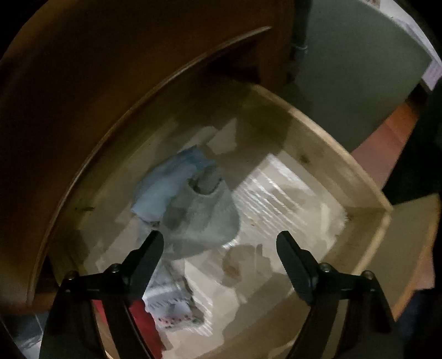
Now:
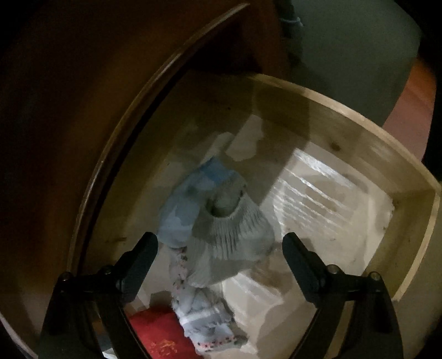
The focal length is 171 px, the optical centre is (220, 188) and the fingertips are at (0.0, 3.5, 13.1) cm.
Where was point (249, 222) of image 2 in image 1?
[220, 206]
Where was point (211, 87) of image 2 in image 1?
[210, 86]
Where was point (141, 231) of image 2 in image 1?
[110, 204]
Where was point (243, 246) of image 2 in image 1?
[211, 226]
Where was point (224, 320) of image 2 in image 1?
[184, 297]
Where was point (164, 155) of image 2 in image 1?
[148, 136]
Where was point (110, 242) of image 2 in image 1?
[78, 210]
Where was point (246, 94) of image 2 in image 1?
[239, 99]
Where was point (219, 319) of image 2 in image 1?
[179, 296]
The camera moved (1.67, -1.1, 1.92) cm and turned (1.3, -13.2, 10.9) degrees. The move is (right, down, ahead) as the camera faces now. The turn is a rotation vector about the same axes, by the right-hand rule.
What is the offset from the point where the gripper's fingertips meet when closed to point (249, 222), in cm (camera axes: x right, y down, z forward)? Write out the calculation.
Same point in image 1: (220, 206)
Lens distortion: small
With the camera's turn undone = (220, 206) rotated by (-1.3, 13.2, -10.9) degrees = (264, 206)
Parallax in y = 206 - 222 = -16 px
Pixels from centre = 206 - 188 = 18 px
Depth = (focal length * move down - pixels from centre * move ahead) / parallax = (171 * (-1.1) - 18 * 1.92) / (-16) = (-188.1 - 34.56) / (-16) = -222.66 / (-16) = 13.9 cm
Right of the camera = (x - centre x) * depth / focal length = (249 - 220) * 13.9 / 171 = 2.4 cm
Down from the camera = (y - centre y) * depth / focal length = (222 - 188) * 13.9 / 171 = 2.8 cm
Offset = (right, down, depth) - fingertips = (2.4, 2.8, 13.9) - (0.0, 3.5, 13.1) = (2.4, -0.7, 0.8) cm
Is that point where the fingertips would close? maybe
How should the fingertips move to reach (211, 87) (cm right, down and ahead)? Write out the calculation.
Same point in image 1: (210, 86)
Lens distortion: too large to triangulate
Depth ≈ 18.4 cm
Right of the camera ≈ -1.1 cm
Down from the camera ≈ -12.5 cm
Offset = (right, down, depth) - fingertips = (-1.1, -12.5, 18.4) - (0.0, 3.5, 13.1) = (-1.1, -16.0, 5.3) cm
Is that point where the fingertips would close? no
